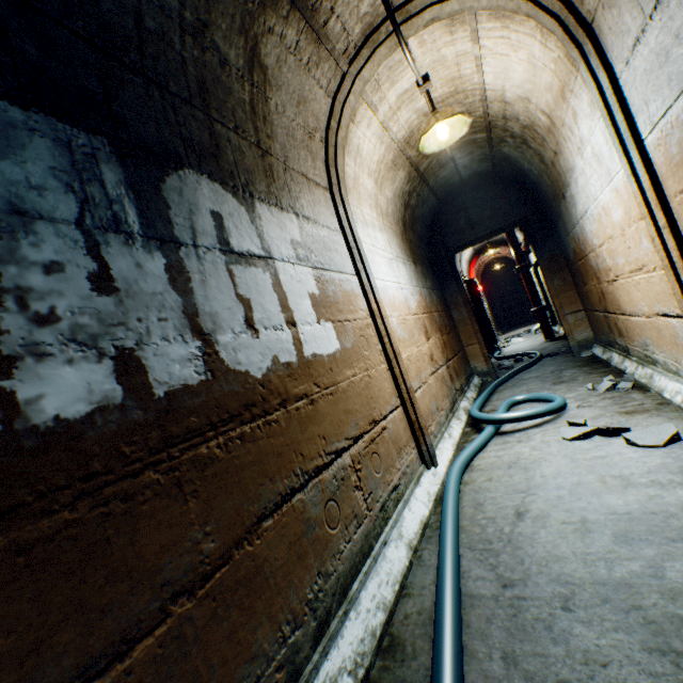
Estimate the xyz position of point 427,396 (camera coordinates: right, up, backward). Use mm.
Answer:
(765, -489, -3039)

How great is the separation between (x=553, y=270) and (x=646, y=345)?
247cm

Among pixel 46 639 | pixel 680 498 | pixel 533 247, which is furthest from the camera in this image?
pixel 533 247

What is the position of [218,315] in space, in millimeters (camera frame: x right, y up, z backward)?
(-440, 93, -1220)

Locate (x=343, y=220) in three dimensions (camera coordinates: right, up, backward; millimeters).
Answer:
(12, 896, -2525)

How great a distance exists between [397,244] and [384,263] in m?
0.79

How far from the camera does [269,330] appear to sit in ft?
4.72

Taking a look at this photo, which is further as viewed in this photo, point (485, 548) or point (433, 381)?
point (433, 381)

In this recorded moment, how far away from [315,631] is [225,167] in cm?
185

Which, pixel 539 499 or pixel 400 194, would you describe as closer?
pixel 539 499

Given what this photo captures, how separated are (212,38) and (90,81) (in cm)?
79

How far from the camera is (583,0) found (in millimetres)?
1719

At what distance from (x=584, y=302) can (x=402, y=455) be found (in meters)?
3.95

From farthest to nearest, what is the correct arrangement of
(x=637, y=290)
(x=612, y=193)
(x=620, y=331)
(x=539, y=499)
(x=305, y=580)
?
1. (x=620, y=331)
2. (x=637, y=290)
3. (x=612, y=193)
4. (x=539, y=499)
5. (x=305, y=580)

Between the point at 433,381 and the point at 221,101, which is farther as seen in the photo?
the point at 433,381

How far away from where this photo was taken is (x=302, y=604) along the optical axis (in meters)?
1.13

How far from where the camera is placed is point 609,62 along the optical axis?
5.77 feet

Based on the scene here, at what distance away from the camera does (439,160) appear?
4344 millimetres

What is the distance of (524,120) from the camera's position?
10.9ft

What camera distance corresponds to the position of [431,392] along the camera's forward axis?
3195 mm

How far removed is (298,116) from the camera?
2.20 m

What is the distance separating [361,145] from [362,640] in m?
3.31

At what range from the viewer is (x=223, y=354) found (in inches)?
46.5
